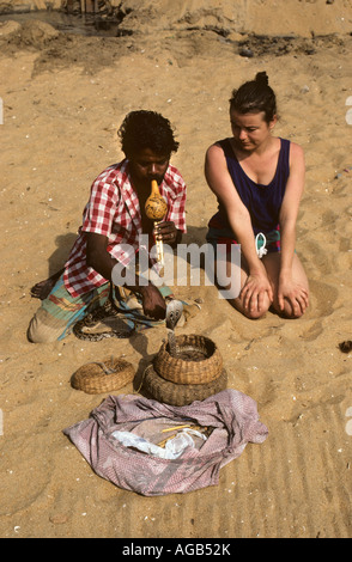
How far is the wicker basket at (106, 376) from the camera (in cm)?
324.4
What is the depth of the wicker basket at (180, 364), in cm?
302.0
